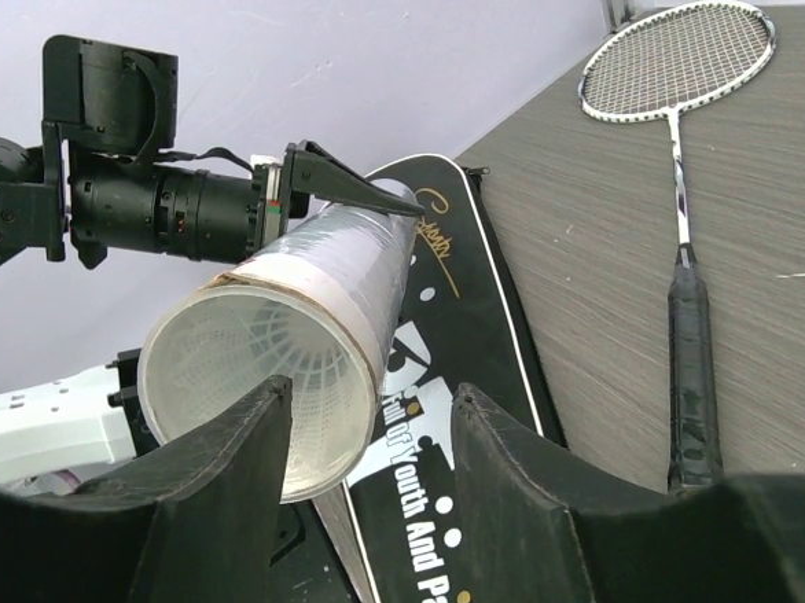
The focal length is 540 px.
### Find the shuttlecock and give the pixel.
(280, 335)

